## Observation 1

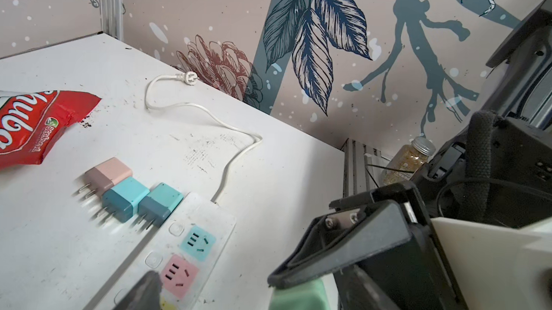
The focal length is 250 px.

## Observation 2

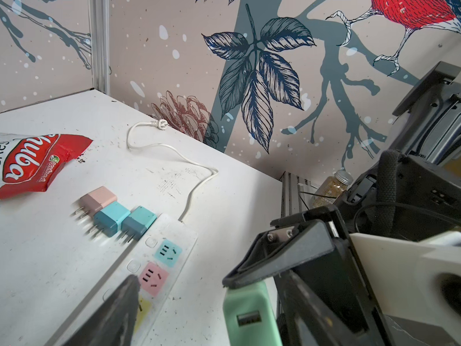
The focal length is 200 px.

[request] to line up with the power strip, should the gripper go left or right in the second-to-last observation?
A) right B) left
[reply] B
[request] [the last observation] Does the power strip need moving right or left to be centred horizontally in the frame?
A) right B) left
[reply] A
